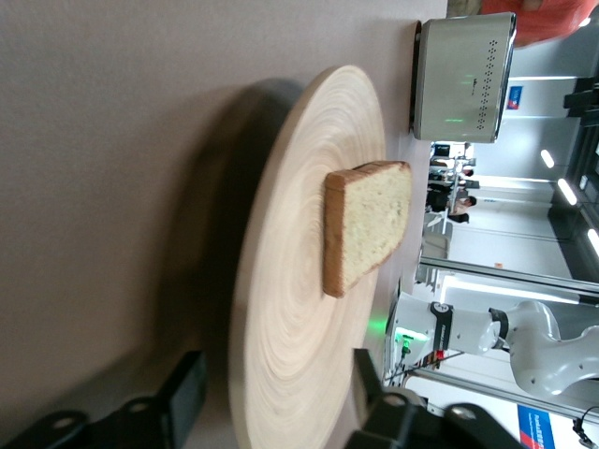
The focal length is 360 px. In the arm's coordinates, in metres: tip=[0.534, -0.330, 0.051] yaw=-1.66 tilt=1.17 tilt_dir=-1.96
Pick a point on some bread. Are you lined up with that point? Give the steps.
Bread: pixel (367, 196)
Spot straight below the gripper: (181, 335)
Gap right in the picture: about 0.188 m
Gap up in the picture: about 0.028 m
Picture right, in the arm's axes = (cos(yaw), sin(yaw)) = (cos(-1.66), sin(-1.66)) = (-0.089, -0.996)
Picture up, in the arm's axes = (-sin(yaw), cos(yaw)) = (0.996, -0.089)
Move = gap right * picture right + gap up * picture up = 0.188 * (-0.089, -0.996) + 0.028 * (0.996, -0.089) = (0.011, -0.190) m
Target = tip + move = (0.534, -0.330) + (0.011, -0.190) = (0.545, -0.520) m
Length of the move = sqrt(0.011^2 + (-0.190)^2) = 0.190 m
Lined up (within 0.02 m)? 0.190 >= 0.02, so no
